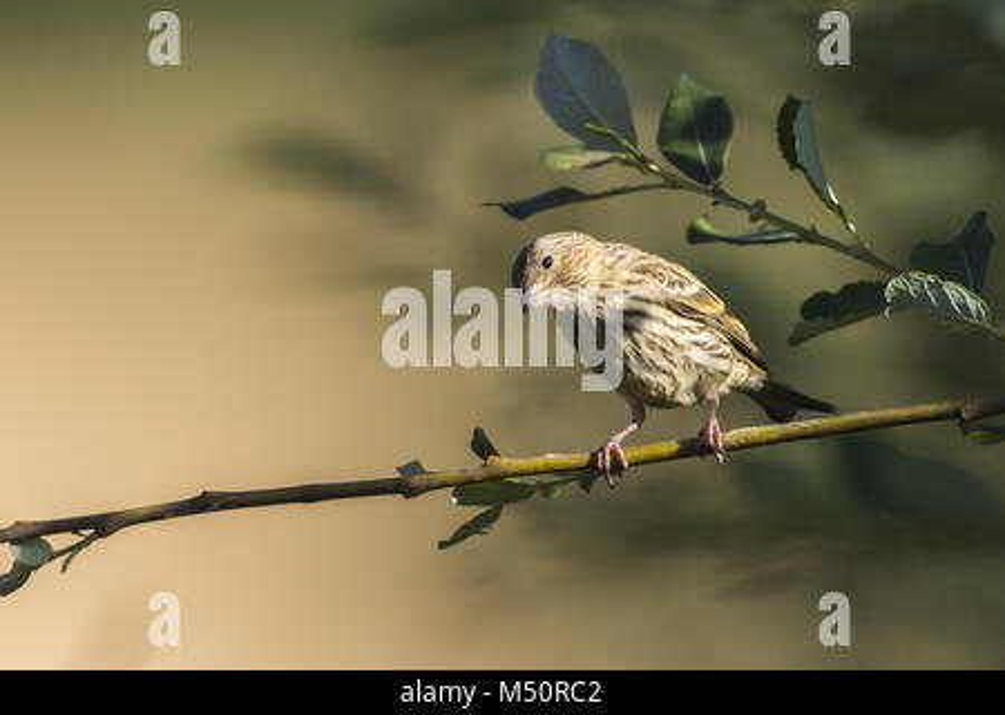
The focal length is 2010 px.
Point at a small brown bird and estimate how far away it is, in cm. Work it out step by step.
Pixel: (657, 334)
Endpoints: (532, 242), (787, 421)
Apparent span = √((787 - 532)² + (421 - 242)²) = 312 px
True span ≈ 9.7 cm
Depth = focal length · true span / apparent span = 2010 · 9.7 / 312 = 62.5 cm
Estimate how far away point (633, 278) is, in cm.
65.7
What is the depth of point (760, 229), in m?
0.399
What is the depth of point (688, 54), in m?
0.564
